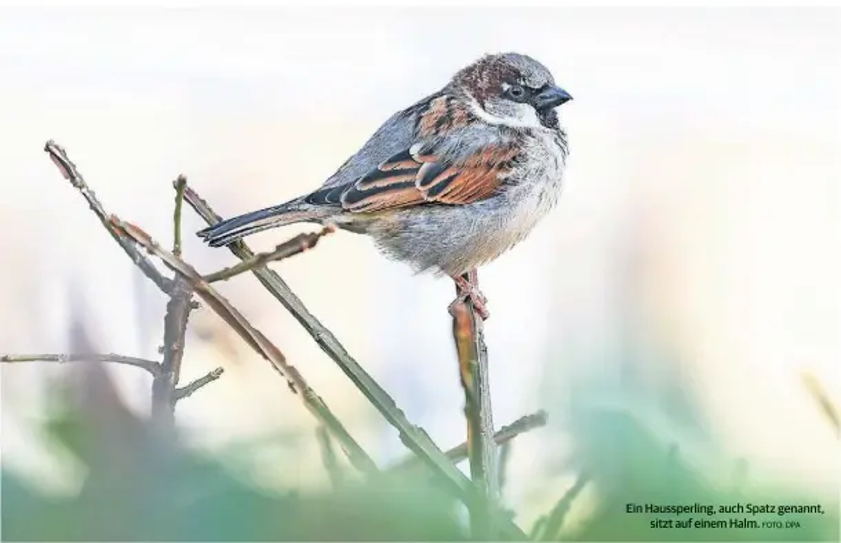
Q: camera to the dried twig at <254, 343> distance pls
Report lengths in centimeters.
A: 50.0 centimeters from the camera.
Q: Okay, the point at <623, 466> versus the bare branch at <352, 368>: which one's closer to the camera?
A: Looks like the point at <623, 466>.
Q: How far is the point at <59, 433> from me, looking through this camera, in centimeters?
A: Estimated at 43.2 centimeters.
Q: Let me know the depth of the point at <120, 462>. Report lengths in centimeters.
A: Depth: 42.9 centimeters.
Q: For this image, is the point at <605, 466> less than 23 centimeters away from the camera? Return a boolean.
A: false
